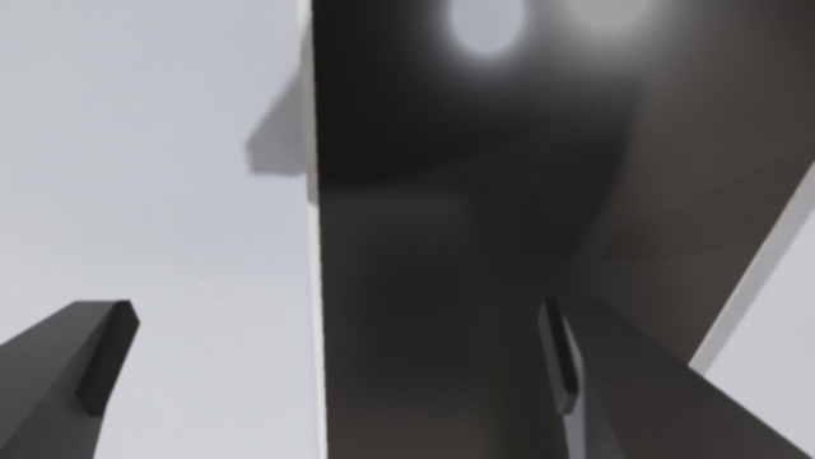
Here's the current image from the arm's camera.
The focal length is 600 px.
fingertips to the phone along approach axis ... 0.008 m.
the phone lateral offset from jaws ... 0.031 m right.
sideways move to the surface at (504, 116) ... 0.025 m right.
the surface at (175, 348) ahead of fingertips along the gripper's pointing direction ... 0.018 m.
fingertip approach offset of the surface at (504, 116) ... 0.009 m.
